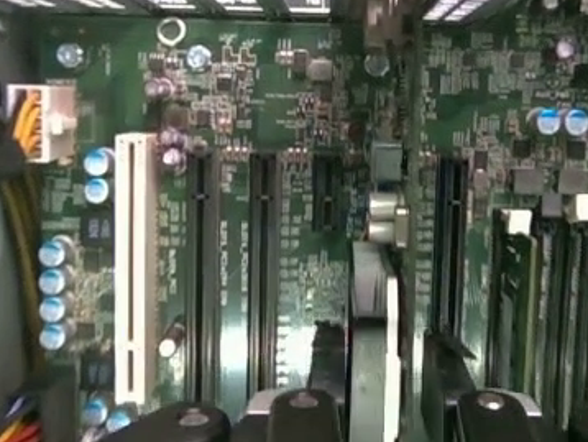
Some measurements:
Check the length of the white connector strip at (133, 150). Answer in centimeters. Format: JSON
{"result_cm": 8.6}
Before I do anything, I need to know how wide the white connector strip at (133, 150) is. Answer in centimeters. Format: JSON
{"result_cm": 1.3}
